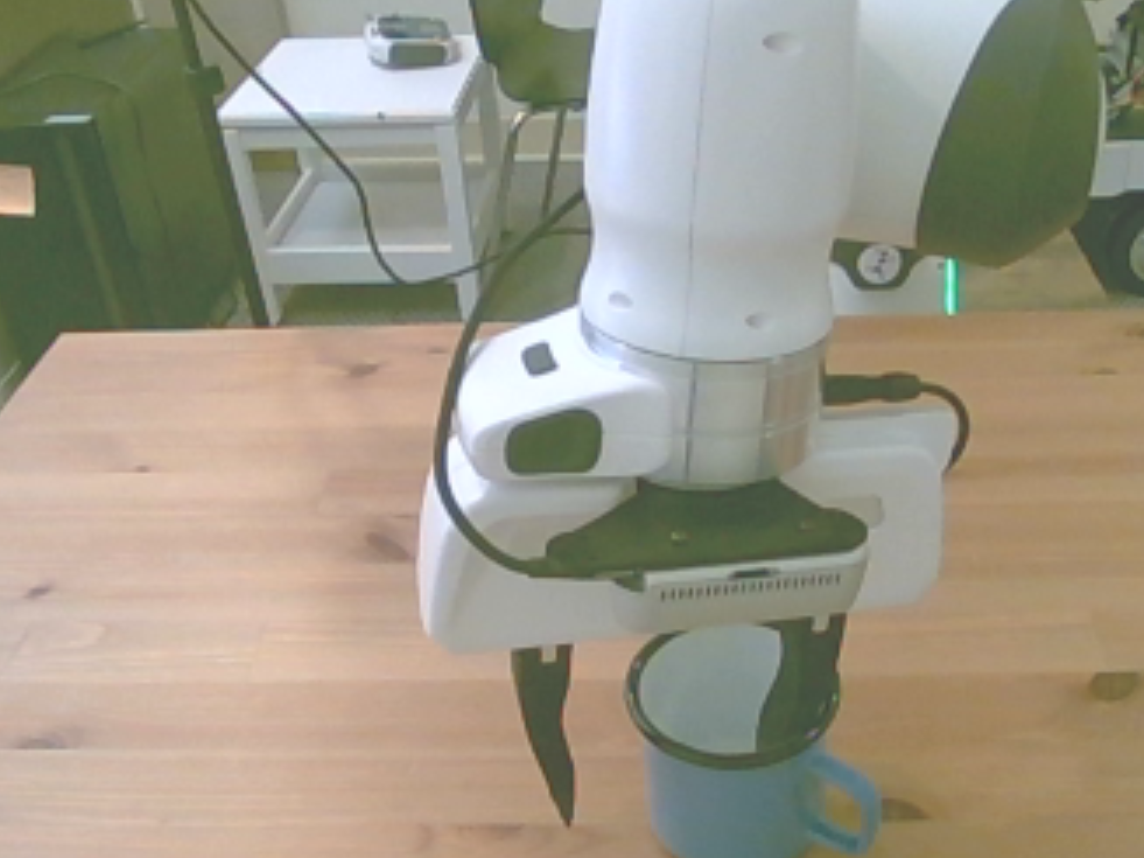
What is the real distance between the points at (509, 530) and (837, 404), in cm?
12.9
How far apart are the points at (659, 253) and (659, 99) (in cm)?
4.9
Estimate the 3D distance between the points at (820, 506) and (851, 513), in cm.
1.4
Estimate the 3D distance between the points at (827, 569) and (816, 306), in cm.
11.6
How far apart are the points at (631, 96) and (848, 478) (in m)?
0.169
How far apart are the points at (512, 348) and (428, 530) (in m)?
0.069
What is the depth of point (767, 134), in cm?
40.8
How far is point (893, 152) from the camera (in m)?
0.480
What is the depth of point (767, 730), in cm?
56.4
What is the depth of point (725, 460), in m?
0.459
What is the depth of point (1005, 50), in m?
0.473
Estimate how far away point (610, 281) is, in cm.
44.7
